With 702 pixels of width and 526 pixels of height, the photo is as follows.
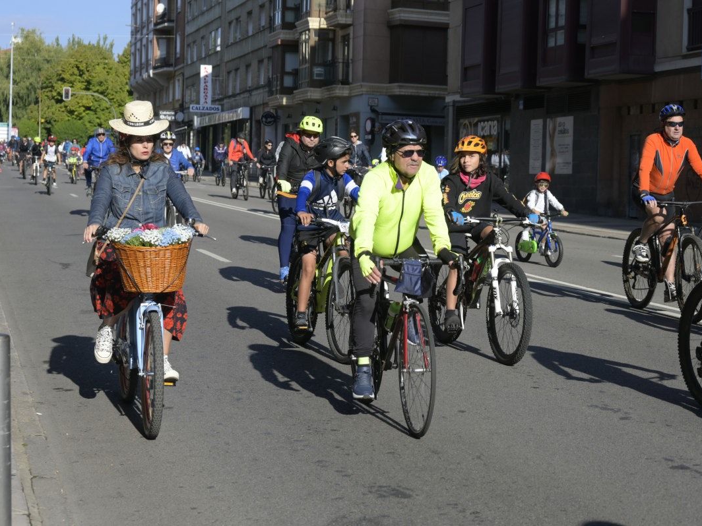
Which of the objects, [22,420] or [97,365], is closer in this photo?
[22,420]

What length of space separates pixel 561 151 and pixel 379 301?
28210mm

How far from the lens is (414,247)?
6597mm

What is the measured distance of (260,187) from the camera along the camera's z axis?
3454 cm

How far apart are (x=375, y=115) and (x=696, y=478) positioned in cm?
4507

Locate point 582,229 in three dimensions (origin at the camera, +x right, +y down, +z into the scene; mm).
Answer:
(5190, -763, 25184)

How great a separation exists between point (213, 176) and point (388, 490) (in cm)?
5882

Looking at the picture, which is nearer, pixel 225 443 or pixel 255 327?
pixel 225 443

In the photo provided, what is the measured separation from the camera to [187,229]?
586cm

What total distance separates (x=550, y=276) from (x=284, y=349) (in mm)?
6569

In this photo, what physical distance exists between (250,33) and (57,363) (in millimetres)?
58969

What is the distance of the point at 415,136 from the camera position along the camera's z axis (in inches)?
242

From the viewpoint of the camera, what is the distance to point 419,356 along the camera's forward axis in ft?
19.2

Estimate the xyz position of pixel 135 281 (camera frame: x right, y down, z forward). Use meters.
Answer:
(-1.11, 0.10, 5.74)

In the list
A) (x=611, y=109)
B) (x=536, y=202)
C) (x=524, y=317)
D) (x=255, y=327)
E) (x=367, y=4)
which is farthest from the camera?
(x=367, y=4)

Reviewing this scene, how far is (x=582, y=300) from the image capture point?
12013 millimetres

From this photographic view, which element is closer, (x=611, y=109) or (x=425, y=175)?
(x=425, y=175)

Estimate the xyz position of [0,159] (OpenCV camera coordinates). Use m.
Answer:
(-14.43, -4.26, 46.07)

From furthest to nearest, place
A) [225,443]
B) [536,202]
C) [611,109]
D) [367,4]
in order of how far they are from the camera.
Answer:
[367,4] > [611,109] > [536,202] > [225,443]

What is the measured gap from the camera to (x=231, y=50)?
69.3 m

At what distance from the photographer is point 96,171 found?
25297 millimetres

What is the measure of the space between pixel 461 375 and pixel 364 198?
212 centimetres

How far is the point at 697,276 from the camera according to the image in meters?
10.3
